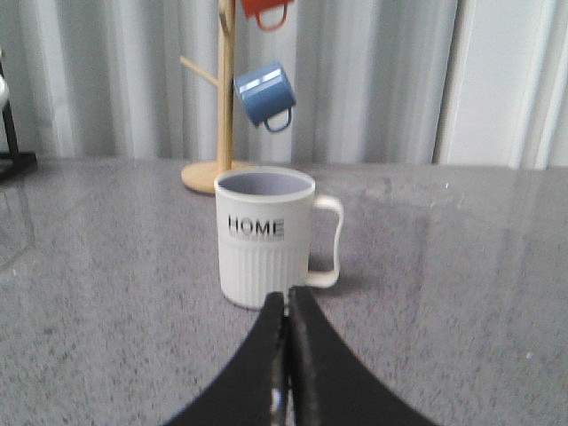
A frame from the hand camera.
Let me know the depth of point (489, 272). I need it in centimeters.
Its depth is about 43.2 cm.
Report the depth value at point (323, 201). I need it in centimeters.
That's 35.3 cm.
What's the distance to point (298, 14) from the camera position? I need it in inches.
Looks like 28.6 in.
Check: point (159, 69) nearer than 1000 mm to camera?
yep
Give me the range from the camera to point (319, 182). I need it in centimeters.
Around 69.4 cm.
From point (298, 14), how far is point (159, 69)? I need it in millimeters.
I get 255 mm.
